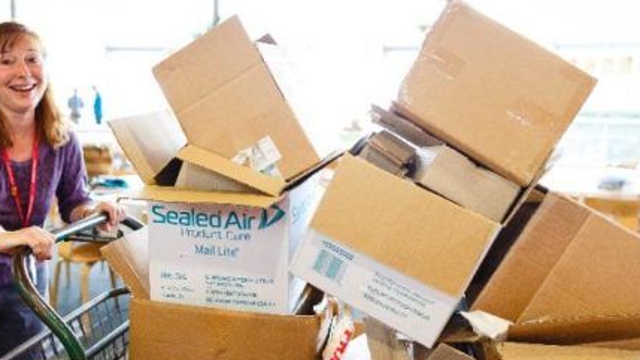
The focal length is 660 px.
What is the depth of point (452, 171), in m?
1.289
